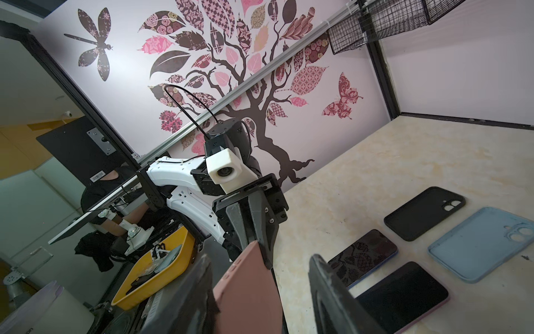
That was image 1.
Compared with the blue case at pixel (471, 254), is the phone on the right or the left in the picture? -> left
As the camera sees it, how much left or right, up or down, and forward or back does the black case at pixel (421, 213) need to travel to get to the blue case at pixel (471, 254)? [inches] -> right: 0.2, then down: 1.6, then back: 3.7
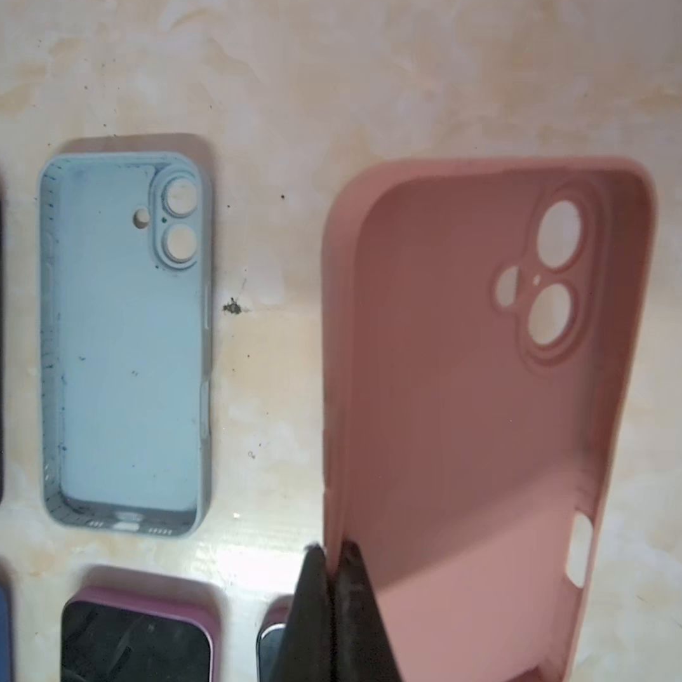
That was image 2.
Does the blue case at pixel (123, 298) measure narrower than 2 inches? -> no
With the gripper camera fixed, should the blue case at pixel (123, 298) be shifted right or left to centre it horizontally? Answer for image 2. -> right
